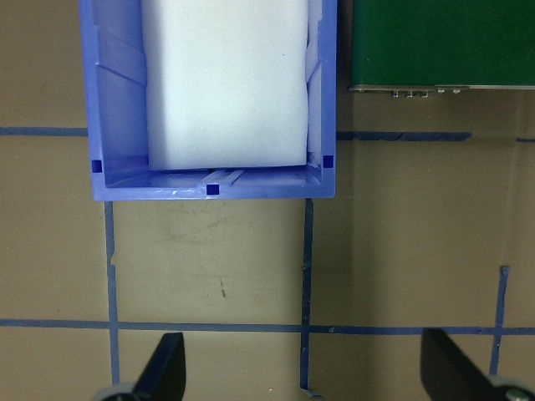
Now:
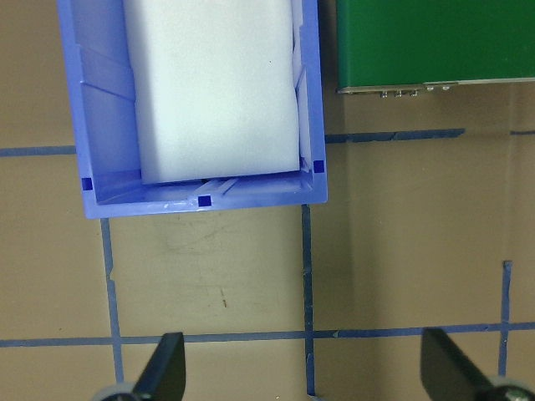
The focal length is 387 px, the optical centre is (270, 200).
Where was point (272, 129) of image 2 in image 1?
[281, 123]
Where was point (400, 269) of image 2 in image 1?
[399, 269]
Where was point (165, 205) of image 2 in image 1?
[174, 192]
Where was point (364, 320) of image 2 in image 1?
[361, 317]
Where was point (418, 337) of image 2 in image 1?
[415, 336]
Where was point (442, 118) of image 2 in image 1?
[450, 121]
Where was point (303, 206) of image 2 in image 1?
[307, 201]
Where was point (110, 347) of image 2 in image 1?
[107, 331]
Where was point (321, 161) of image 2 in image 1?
[331, 156]
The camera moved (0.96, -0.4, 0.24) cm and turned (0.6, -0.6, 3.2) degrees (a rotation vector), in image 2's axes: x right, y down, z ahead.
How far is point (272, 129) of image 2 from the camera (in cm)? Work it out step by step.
Match in image 1: (281, 123)
Lens distortion: small
With the camera's turn undone = (281, 123) rotated by (-0.6, 0.6, -3.2) degrees = (281, 127)
Shift in x = 281 − 272 = 9 px, too small to triangulate
Estimated depth ≈ 41.3 cm
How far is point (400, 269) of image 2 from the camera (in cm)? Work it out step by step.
Match in image 1: (399, 269)
Lens distortion: small
With the camera's turn undone = (399, 269) rotated by (-0.6, 0.6, -3.2) degrees = (408, 266)
Shift in x = 408 − 400 = 8 px, too small to triangulate
Estimated depth ≈ 46.9 cm
